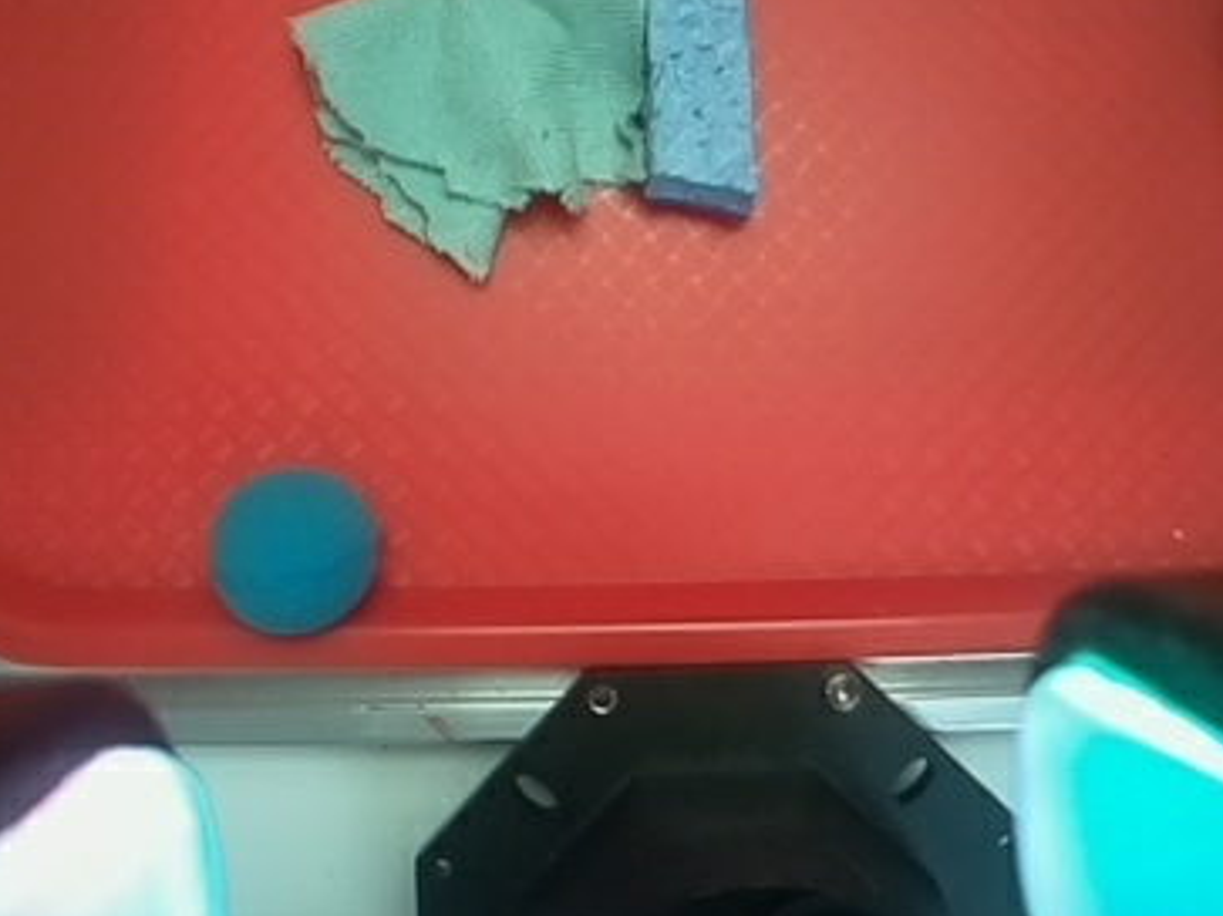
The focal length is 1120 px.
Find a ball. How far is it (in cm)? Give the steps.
Position in the image: (294, 553)
Endpoints: (210, 553), (379, 553)
Size in pixels = 379 - 210 = 169 px
Physical size ≈ 4.2 cm
Depth = focal length * physical size / size in pixels = 1120 * 4.2 / 169 = 27.8 cm
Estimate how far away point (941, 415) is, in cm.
30.3
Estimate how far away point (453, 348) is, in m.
0.305
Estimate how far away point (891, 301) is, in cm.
30.5
